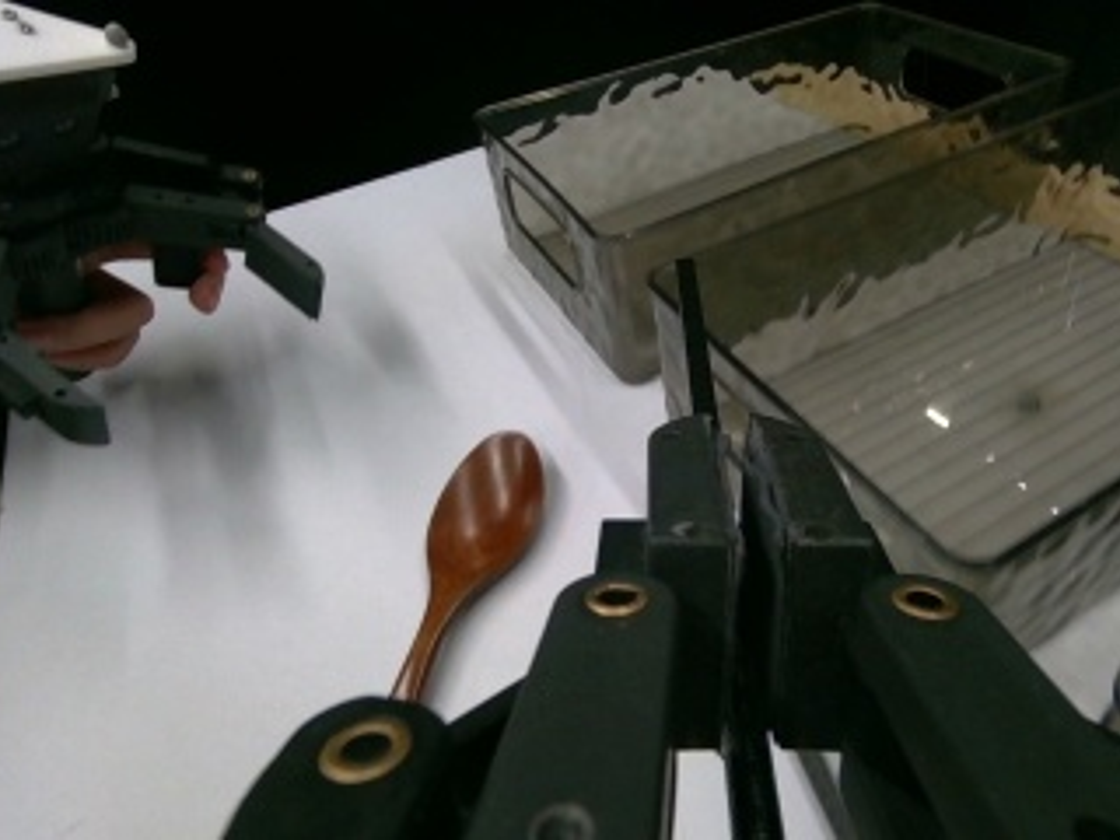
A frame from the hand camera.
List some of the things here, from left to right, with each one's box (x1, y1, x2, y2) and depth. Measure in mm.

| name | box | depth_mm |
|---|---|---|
| brown wooden spoon | [392, 430, 546, 704] | 273 |
| clear gray plastic bin | [476, 4, 1068, 382] | 443 |

